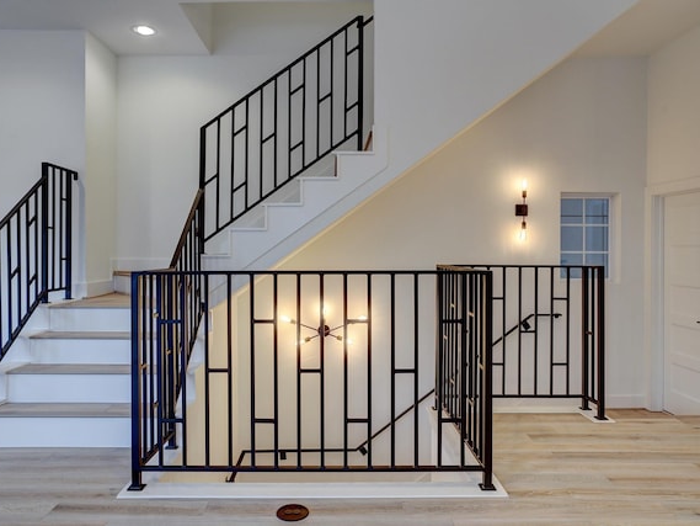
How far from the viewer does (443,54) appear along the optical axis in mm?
3604

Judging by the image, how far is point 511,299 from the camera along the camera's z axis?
5.18 metres

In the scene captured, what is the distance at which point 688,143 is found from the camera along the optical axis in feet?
15.1

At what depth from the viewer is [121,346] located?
3471 millimetres

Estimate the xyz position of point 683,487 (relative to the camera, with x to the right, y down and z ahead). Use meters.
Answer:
(1.64, 1.10, 2.55)

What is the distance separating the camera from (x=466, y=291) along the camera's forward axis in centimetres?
267

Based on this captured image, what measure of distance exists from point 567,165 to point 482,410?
3500 millimetres

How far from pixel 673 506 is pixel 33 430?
3401mm

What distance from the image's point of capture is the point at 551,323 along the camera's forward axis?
4.90 metres

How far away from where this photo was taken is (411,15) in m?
3.60

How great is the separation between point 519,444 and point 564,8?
9.41 feet

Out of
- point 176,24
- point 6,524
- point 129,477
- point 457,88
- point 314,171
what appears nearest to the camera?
point 6,524

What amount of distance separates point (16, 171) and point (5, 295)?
1.08 metres

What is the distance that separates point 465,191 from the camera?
16.7 feet

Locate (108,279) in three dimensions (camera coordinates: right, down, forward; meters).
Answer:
(-2.33, 0.15, 4.84)

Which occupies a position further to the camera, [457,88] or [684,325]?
[684,325]

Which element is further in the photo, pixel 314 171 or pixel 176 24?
pixel 314 171

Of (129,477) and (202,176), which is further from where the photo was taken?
(202,176)

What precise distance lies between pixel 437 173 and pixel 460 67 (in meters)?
1.56

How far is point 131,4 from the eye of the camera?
3905 mm

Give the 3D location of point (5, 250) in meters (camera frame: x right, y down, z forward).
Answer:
(-2.98, -0.11, 4.30)

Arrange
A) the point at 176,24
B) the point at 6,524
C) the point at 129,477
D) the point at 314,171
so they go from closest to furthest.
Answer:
1. the point at 6,524
2. the point at 129,477
3. the point at 176,24
4. the point at 314,171

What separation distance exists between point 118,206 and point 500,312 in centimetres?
395
